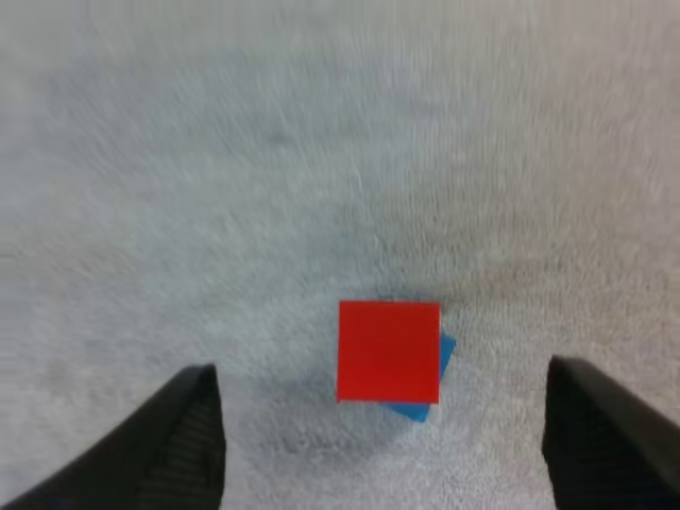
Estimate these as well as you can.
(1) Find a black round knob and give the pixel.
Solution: Not in the image
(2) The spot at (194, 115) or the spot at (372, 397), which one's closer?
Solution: The spot at (372, 397)
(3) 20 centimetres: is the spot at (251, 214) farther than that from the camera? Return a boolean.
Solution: True
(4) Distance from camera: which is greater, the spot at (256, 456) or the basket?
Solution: Basket not found
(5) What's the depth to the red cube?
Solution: Approx. 24.9 centimetres
